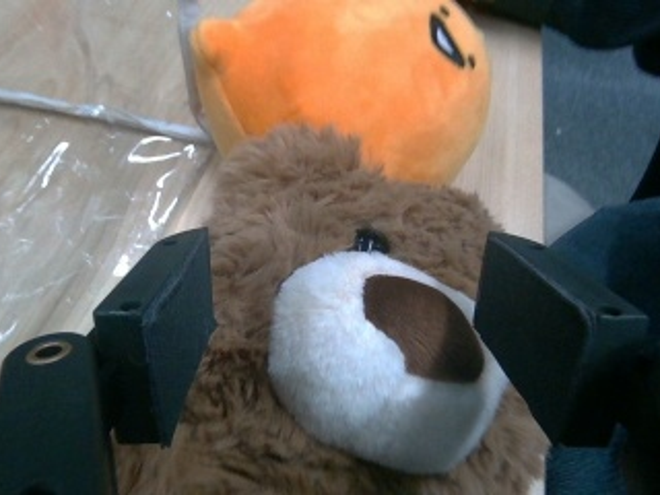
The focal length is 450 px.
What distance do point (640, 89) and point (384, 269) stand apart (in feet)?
5.326

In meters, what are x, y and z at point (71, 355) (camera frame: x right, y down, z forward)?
(-0.038, 0.016, 0.063)

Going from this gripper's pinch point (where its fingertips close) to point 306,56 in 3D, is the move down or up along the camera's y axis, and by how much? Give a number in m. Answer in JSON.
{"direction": "up", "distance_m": 0.087}

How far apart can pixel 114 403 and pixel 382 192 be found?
4.07 inches

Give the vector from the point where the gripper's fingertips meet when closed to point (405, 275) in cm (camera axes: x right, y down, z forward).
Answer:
(1.6, 0.0, 0.5)

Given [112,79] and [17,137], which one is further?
[112,79]

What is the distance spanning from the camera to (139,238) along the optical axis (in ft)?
0.811

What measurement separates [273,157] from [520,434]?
0.118 metres

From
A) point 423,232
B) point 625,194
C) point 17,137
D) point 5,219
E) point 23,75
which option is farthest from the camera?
point 625,194

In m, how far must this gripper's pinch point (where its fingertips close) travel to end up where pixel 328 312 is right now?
0.011

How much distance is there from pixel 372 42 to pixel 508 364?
0.150 meters

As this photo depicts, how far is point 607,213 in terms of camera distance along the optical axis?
329mm

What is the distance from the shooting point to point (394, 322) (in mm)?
108

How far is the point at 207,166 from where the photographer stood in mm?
280

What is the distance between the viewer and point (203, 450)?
0.113 metres

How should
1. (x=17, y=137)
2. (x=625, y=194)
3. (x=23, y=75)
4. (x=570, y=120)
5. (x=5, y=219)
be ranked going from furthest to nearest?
(x=570, y=120), (x=625, y=194), (x=23, y=75), (x=17, y=137), (x=5, y=219)

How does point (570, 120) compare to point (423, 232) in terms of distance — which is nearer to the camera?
point (423, 232)

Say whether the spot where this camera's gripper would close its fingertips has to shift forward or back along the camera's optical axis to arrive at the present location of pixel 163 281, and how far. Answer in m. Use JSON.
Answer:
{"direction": "back", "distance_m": 0.037}

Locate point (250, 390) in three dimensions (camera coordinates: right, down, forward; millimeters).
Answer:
(-21, 37, 114)

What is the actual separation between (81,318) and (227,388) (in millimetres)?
143

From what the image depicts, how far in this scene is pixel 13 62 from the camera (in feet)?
1.058

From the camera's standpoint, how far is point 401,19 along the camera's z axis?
0.199 metres

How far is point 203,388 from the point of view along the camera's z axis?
11.7 centimetres

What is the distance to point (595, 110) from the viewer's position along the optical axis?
1309 mm

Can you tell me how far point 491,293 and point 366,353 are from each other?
0.099 ft

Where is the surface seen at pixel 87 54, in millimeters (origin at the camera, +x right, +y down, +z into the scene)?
(-187, -149, 333)

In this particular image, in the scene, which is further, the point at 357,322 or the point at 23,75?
the point at 23,75
